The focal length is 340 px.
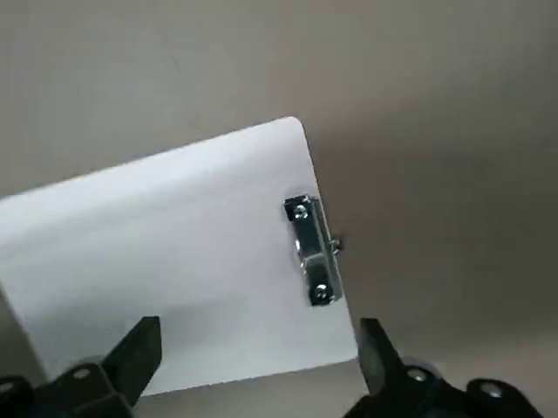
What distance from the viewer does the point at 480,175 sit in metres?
0.263

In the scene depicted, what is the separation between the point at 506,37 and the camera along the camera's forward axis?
237mm

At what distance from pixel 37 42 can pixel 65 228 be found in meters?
0.150

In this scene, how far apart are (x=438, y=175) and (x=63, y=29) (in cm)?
30.9

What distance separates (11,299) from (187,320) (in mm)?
170

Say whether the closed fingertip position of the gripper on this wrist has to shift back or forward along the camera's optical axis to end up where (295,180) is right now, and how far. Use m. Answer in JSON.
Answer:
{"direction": "forward", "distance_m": 0.117}

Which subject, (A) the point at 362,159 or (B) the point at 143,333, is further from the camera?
(A) the point at 362,159

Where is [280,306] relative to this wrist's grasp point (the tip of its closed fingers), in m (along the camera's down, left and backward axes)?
(0.033, -0.008, -0.147)

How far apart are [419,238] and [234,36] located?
0.706ft

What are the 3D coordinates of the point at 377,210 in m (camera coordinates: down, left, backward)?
(-0.003, -0.079, -0.275)

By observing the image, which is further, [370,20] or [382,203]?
[382,203]

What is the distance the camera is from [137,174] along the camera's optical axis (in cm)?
28.0

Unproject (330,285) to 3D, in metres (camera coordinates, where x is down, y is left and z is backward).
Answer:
(0.061, -0.042, -0.289)

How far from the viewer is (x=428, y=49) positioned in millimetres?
243

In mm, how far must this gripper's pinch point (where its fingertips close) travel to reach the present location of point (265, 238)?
135

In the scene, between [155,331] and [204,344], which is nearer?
[155,331]

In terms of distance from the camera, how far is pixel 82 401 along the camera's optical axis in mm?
82

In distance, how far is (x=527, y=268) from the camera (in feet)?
0.918

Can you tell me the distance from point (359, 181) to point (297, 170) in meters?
0.050

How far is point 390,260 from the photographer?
286mm

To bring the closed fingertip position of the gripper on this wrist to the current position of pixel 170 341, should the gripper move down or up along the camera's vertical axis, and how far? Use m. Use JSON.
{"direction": "down", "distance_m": 0.071}

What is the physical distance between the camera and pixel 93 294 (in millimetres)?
312

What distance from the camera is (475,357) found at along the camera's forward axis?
304mm

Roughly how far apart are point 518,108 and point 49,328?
451 millimetres

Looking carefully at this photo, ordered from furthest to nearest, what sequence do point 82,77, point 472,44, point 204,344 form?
point 204,344 > point 82,77 > point 472,44

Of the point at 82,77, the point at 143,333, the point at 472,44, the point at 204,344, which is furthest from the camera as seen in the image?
the point at 204,344

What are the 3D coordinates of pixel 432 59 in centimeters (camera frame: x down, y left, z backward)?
(-11.2, -11.0, -24.4)
